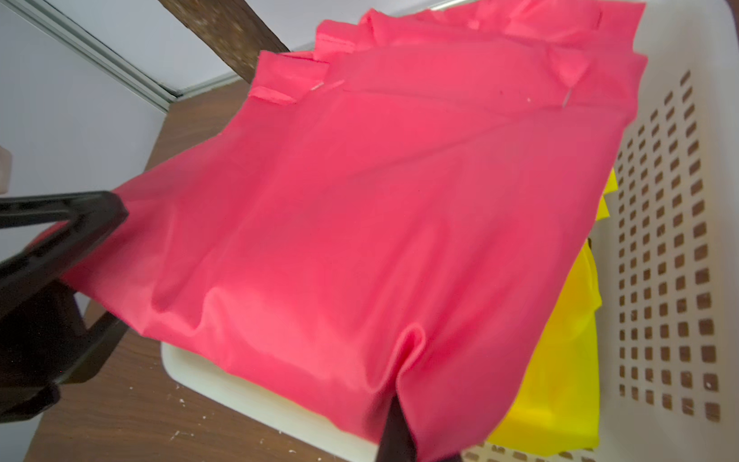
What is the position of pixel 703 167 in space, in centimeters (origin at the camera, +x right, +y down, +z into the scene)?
(15.8, -2.8, 13.0)

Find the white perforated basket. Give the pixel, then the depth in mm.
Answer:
(706, 203), 126 mm

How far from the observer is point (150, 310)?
5.02 inches

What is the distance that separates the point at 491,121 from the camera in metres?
0.117

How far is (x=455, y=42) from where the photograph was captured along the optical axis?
0.150 meters

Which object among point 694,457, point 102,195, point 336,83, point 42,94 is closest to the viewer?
point 694,457

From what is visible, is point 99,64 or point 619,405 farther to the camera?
point 99,64

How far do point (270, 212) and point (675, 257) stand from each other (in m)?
0.200

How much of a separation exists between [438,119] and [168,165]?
16.3cm

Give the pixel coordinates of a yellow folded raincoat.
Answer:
(560, 365)

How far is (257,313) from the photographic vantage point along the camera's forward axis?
0.104 m

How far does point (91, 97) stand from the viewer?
62.9 cm

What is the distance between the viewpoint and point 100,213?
143 mm

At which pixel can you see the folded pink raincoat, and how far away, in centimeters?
(378, 203), 10.6 centimeters

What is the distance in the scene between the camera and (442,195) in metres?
0.098

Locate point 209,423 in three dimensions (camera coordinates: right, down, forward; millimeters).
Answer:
(-172, 195, 339)

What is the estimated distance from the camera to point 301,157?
0.506ft

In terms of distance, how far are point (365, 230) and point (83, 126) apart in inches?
29.71
